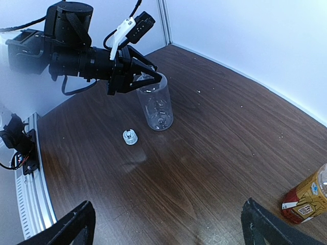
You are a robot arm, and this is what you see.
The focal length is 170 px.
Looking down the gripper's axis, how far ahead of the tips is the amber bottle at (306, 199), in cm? about 6 centimeters
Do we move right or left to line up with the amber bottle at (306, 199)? right
